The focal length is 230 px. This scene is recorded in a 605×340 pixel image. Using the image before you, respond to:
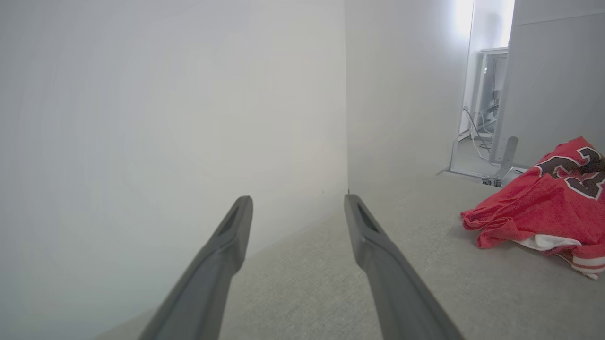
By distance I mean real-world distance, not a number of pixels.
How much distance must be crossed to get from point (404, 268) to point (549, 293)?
0.933 ft

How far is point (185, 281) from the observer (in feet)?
0.202

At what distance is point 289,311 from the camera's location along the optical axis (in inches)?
9.26

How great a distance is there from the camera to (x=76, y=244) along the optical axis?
31.6cm

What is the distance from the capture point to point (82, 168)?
1.013 feet

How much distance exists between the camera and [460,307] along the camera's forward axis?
0.704 feet

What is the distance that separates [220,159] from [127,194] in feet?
0.502

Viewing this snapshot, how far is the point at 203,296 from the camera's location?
60mm

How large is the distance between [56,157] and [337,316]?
1.300ft

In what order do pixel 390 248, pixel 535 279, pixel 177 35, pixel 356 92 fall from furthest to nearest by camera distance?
pixel 356 92, pixel 177 35, pixel 535 279, pixel 390 248

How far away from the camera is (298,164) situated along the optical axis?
0.547 metres

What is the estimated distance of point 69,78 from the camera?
0.282 metres

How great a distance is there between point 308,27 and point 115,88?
1.253ft

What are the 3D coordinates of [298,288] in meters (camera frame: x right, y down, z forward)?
(-0.004, 0.145, 0.262)

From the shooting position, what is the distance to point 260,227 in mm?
506

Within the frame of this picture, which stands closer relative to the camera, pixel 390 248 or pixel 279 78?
pixel 390 248

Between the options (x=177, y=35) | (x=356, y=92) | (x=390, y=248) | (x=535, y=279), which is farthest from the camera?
(x=356, y=92)

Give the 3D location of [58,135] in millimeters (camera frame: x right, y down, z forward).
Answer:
(-317, -34, 287)

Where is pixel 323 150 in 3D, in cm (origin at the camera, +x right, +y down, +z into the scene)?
(5.4, -2.9, 59.1)

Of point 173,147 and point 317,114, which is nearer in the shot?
point 173,147

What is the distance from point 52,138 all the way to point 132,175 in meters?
0.104

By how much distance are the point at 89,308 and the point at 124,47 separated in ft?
1.290

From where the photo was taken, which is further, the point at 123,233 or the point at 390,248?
the point at 123,233
